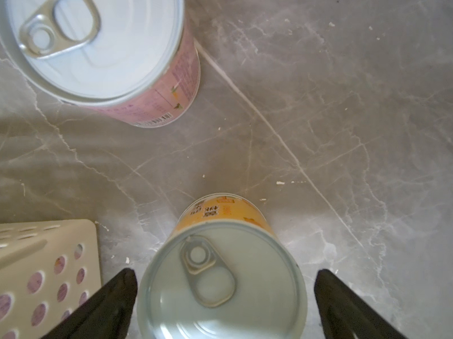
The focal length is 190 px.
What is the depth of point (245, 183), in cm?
14.7
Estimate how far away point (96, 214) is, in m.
0.145
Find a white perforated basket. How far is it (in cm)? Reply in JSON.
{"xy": [22, 274], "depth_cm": 8.4}
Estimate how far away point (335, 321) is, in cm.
8.0
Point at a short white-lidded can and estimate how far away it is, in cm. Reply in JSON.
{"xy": [222, 285], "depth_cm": 8.8}
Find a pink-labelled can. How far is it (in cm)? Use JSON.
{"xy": [109, 54], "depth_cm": 8.1}
